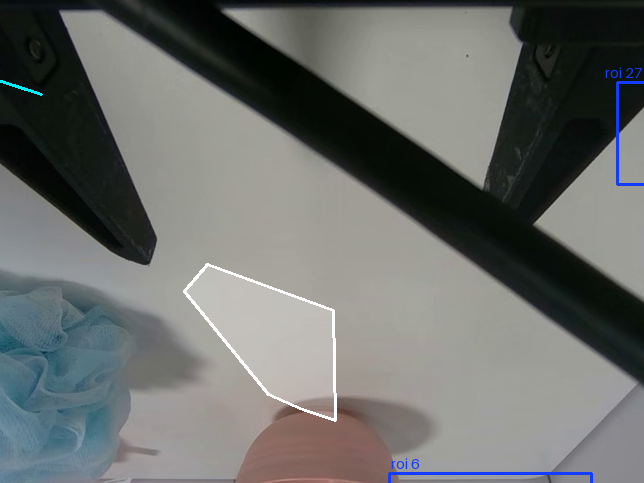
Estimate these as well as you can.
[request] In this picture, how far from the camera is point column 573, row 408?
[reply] About 38.7 centimetres.
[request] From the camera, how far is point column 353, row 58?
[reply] About 17.3 centimetres.
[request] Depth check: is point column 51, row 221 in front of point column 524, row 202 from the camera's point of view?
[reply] No.
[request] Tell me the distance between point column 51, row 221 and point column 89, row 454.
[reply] About 14.2 centimetres.
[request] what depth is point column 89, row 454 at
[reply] About 26.9 centimetres.
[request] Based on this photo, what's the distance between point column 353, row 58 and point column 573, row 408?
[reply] About 38.5 centimetres.
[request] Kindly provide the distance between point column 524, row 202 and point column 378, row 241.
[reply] About 15.6 centimetres.
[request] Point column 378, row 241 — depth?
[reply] About 24.6 centimetres.
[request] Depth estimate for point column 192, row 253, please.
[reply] About 25.9 centimetres.
